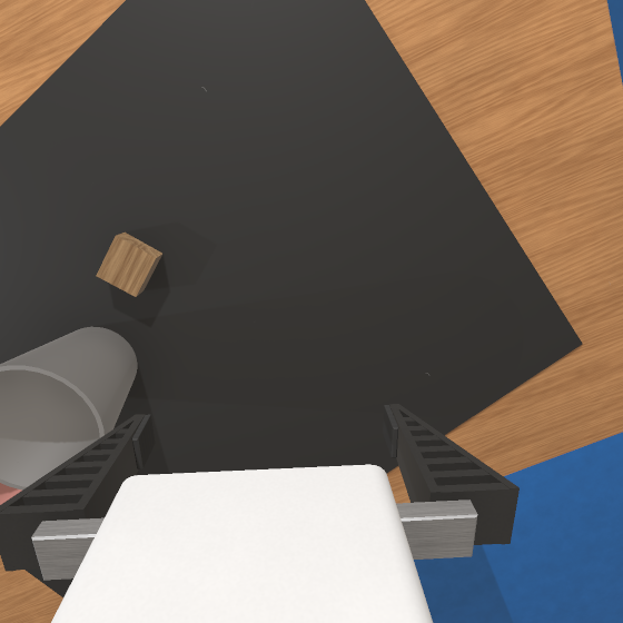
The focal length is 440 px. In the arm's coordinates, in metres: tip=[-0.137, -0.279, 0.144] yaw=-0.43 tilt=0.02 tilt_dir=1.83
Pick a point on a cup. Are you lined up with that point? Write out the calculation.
Cup: pixel (53, 408)
Going straight down, the gripper lands at: (282, 283)
Error right in the picture ≈ -0.181 m
Error up in the picture ≈ -0.087 m
Picture right, in the arm's axes = (cos(yaw), sin(yaw)) = (cos(-0.43), sin(-0.43)) = (0.909, -0.417)
Picture up, in the arm's axes = (-sin(yaw), cos(yaw)) = (0.417, 0.909)
Move = error right · picture right + error up · picture up = -0.181 · (0.909, -0.417) + (-0.087) · (0.417, 0.909) = (-0.201, -0.004) m
Target = tip + move = (-0.137, -0.279) + (-0.201, -0.004) = (-0.338, -0.283) m
Length of the move = √((-0.201)² + (-0.004)²) = 0.201 m
Lined up (within 0.02 m)? 0.201 ≥ 0.02, so no
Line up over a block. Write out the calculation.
Block: pixel (129, 264)
Going straight down, the gripper lands at: (282, 283)
Error right in the picture ≈ -0.112 m
Error up in the picture ≈ 0.022 m
Picture right, in the arm's axes = (cos(yaw), sin(yaw)) = (cos(-0.43), sin(-0.43)) = (0.909, -0.417)
Picture up, in the arm's axes = (-sin(yaw), cos(yaw)) = (0.417, 0.909)
Move = error right · picture right + error up · picture up = -0.112 · (0.909, -0.417) + 0.022 · (0.417, 0.909) = (-0.093, 0.067) m
Target = tip + move = (-0.137, -0.279) + (-0.093, 0.067) = (-0.230, -0.212) m
Length of the move = √((-0.093)² + 0.067²) = 0.115 m
Lined up before the move (within 0.02 m)? 0.115 ≥ 0.02, so no
